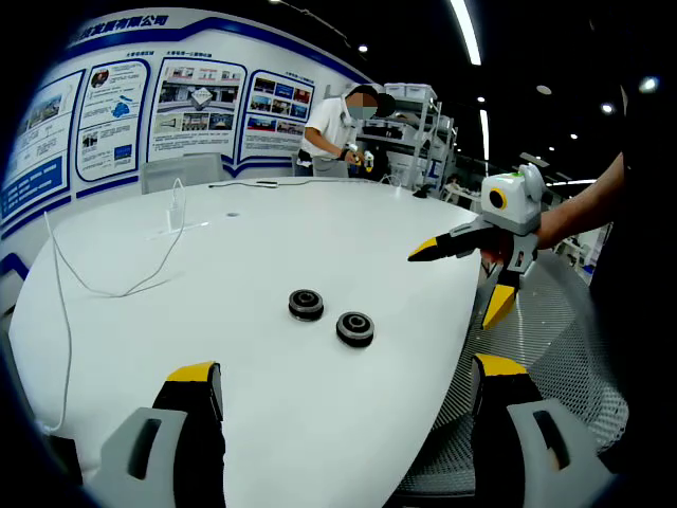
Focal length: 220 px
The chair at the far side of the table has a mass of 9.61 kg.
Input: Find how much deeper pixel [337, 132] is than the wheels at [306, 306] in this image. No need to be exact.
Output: By about 127 centimetres.
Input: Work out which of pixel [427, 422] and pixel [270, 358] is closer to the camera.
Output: Pixel [427, 422], by the look of it.
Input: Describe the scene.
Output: A large white table holds two small dark round parts and a white cable. A person in a white shirt and dark cap stands at the far side, near wall posters and shelves. Another person's arm is at the right with a yellow-tipped gripper.
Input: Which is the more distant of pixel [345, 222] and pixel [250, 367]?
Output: I'd go with pixel [345, 222].
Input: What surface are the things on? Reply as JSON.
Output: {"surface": "table", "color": "white"}
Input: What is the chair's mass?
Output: 9.61 kg
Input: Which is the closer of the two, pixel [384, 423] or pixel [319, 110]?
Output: Should be pixel [384, 423].
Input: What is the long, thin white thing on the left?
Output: It is a white cable.
